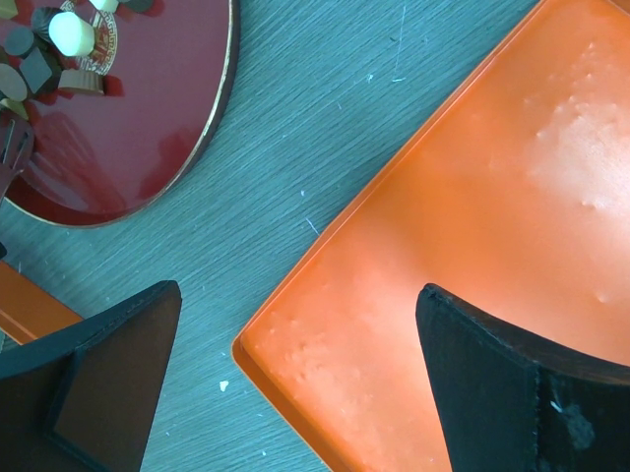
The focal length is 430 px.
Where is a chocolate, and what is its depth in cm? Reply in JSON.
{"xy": [80, 81], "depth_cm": 32.0}
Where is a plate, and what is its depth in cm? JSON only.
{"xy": [121, 142], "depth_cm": 34.3}
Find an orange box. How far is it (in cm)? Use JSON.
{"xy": [543, 204], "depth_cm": 24.5}
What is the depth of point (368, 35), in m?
0.266
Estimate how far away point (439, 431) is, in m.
0.288
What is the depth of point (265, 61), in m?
0.292
